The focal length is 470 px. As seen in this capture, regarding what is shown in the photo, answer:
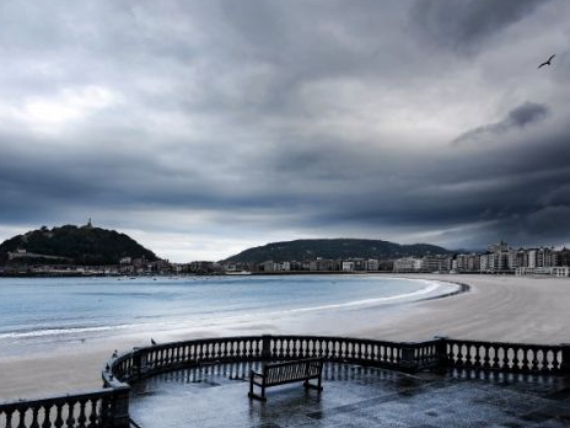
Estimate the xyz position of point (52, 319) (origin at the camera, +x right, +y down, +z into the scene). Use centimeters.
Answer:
(-2880, 1312, 5571)

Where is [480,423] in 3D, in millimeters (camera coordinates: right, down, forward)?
(4174, 4534, 10592)

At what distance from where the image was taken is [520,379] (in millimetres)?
15007

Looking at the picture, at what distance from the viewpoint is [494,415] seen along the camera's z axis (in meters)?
11.3

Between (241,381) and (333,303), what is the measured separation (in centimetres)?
6713

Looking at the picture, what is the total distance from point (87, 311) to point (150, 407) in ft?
203

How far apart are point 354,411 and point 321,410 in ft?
2.51

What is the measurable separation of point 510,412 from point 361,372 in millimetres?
4851

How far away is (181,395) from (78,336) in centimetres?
3078

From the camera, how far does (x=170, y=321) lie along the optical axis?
5325 cm

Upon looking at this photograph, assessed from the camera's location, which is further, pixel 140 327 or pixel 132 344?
pixel 140 327

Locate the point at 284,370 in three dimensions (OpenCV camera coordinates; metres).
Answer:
(-0.05, 4.17, 12.50)

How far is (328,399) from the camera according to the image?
40.1 ft

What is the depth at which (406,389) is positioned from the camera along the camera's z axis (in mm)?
13388

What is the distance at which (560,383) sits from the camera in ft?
47.9

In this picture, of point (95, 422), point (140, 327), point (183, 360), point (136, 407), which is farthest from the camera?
point (140, 327)

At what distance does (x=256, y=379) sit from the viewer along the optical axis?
13559mm

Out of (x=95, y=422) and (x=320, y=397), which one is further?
(x=320, y=397)

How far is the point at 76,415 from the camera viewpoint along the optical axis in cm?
1182

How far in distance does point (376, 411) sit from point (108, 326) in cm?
4306

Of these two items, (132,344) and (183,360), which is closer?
(183,360)

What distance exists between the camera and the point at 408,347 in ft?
51.7

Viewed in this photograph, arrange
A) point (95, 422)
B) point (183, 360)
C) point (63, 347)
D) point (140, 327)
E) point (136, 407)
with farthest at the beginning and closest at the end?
point (140, 327)
point (63, 347)
point (183, 360)
point (136, 407)
point (95, 422)
